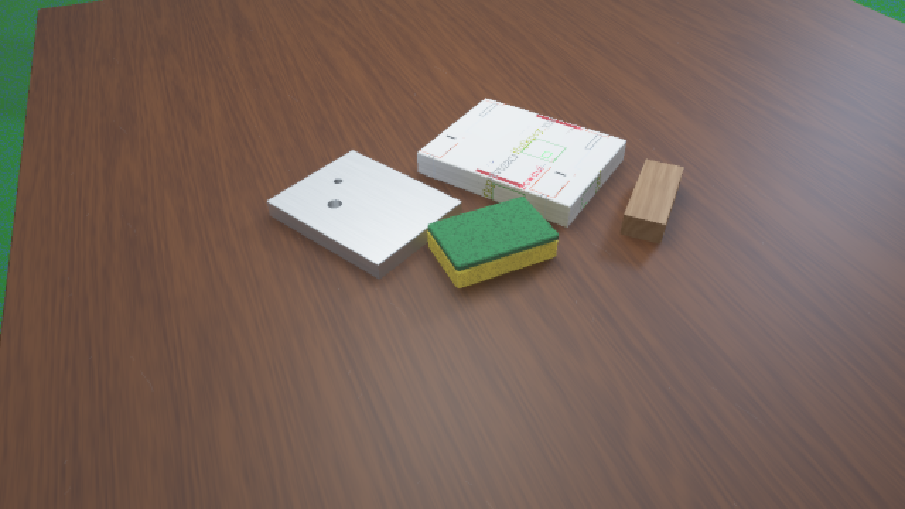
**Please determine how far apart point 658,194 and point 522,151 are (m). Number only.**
0.13

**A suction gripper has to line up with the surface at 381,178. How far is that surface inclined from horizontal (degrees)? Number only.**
0

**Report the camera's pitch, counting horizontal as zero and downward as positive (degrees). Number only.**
41

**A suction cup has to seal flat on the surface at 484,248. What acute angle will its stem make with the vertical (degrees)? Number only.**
0

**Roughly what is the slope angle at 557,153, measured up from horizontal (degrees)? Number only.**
0

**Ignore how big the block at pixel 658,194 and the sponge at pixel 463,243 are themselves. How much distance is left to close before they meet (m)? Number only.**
0.06

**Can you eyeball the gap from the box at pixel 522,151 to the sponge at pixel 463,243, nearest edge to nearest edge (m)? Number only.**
0.01

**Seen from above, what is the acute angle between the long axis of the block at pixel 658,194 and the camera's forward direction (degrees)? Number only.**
24

